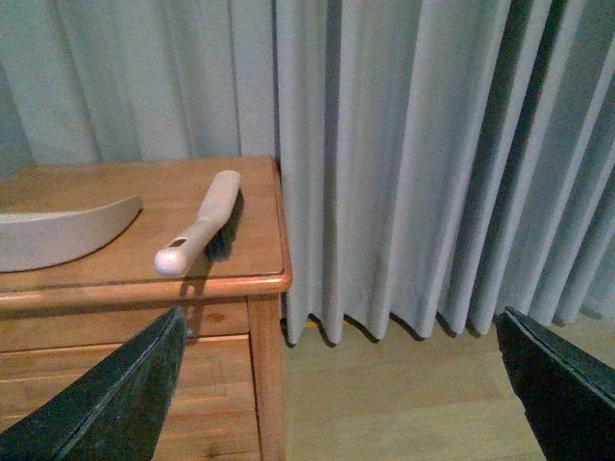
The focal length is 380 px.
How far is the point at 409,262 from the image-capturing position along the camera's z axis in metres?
0.989

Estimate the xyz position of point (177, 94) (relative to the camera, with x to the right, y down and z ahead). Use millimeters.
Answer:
(-246, -266, 720)

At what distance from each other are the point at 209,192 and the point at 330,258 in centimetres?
47.6

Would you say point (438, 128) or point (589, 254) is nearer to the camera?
point (438, 128)

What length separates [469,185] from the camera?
886 millimetres

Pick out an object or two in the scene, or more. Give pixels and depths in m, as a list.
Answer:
- bare wooden floor [404, 394]: 0.938 m

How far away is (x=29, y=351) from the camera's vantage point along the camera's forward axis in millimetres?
445

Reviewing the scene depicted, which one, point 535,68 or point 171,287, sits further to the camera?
point 535,68

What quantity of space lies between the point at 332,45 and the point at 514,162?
0.499m

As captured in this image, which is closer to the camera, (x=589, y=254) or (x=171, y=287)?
(x=171, y=287)

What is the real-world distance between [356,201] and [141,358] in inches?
32.35

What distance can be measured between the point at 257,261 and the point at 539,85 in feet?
2.344

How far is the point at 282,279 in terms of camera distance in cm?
42.7

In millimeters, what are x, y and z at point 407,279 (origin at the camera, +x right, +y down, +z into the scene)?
(269, 119, 1020)

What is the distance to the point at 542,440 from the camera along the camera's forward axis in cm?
8.5

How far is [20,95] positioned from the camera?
0.679m

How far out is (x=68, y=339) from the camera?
44.1cm

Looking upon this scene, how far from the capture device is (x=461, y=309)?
1.035 m
